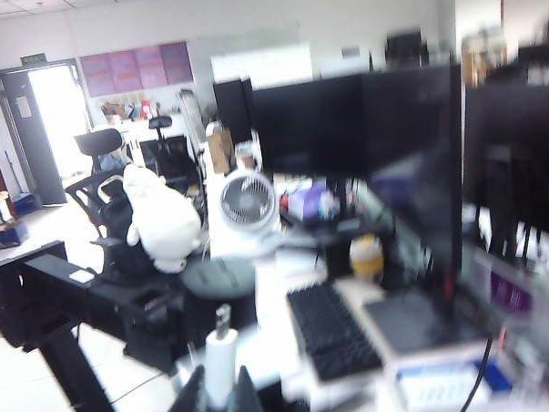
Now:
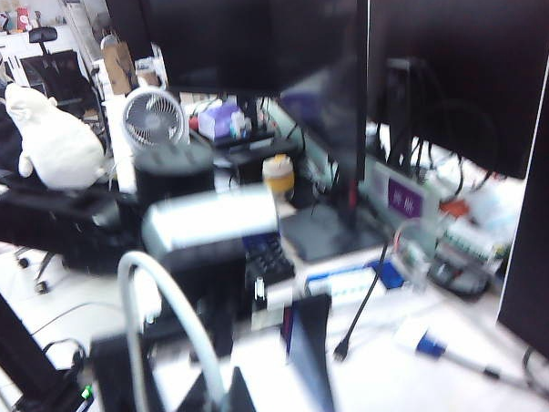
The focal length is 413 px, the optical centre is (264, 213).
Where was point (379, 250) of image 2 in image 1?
[482, 344]
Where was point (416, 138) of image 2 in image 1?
[522, 223]
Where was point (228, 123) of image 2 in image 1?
[317, 204]
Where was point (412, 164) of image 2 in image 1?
[518, 254]
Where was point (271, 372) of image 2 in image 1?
out of view
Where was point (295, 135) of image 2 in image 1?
[385, 217]
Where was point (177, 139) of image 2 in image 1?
[267, 217]
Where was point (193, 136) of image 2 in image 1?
[282, 215]
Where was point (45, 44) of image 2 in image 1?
[161, 130]
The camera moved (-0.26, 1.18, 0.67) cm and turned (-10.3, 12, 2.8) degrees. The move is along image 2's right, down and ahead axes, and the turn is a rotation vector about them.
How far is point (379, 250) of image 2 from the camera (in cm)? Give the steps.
In image 1: (482, 344)
Lens distortion: small
Without the rotation = (482, 344) rotated by (10.3, -12, -2.8) degrees = (379, 251)
Disparity in y = 251 − 250 = 1 px, too small to triangulate
Depth by eye ≈ 94.7 cm
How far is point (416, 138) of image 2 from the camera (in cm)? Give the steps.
In image 1: (522, 223)
Lens distortion: small
Without the rotation = (522, 223) rotated by (10.3, -12, -2.8) degrees = (415, 141)
Disparity in y = 141 − 138 = 3 px, too small to triangulate
Depth by eye ≈ 98.0 cm
